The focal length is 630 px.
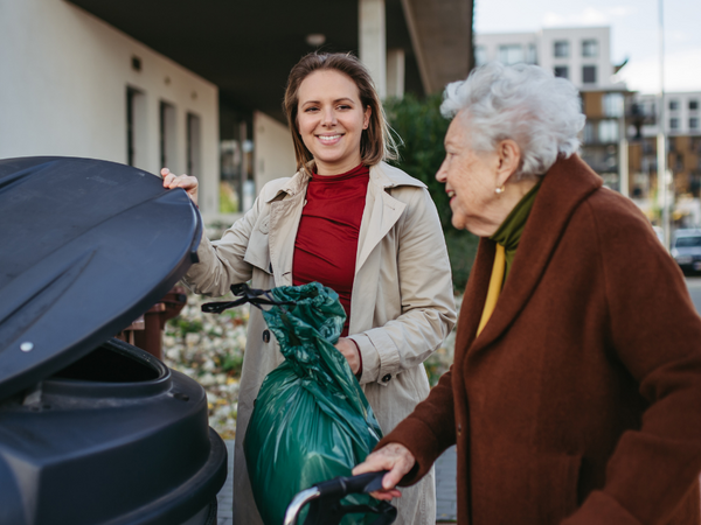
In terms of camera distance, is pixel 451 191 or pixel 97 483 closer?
pixel 97 483

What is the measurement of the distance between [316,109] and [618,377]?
137cm

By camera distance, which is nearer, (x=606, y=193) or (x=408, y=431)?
(x=606, y=193)

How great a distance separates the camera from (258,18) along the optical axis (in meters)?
10.3

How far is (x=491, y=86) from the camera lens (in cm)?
145

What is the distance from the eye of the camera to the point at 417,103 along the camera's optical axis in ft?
32.2

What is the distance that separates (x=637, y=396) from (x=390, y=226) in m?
0.94

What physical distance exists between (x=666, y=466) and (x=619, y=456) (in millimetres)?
82

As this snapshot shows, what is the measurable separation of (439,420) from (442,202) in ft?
25.3

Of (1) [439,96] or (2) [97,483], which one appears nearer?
(2) [97,483]

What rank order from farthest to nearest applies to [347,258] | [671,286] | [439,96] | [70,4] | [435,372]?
[439,96], [70,4], [435,372], [347,258], [671,286]

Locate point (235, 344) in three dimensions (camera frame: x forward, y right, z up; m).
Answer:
(6.42, -1.16, -0.83)

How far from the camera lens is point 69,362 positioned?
4.19ft

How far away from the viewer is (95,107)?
958 cm

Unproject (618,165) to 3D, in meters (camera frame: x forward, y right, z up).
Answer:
(68.81, 29.61, 10.78)

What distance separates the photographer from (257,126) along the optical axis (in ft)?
61.0

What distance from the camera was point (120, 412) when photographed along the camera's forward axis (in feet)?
4.47

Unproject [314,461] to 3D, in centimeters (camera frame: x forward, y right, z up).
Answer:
(160, -9, -50)

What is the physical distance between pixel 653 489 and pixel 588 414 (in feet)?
0.67

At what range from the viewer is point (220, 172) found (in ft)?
53.7

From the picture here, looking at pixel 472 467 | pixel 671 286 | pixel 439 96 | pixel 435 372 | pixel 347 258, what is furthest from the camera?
pixel 439 96

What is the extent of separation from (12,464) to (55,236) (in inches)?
21.8

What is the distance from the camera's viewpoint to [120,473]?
4.20 ft
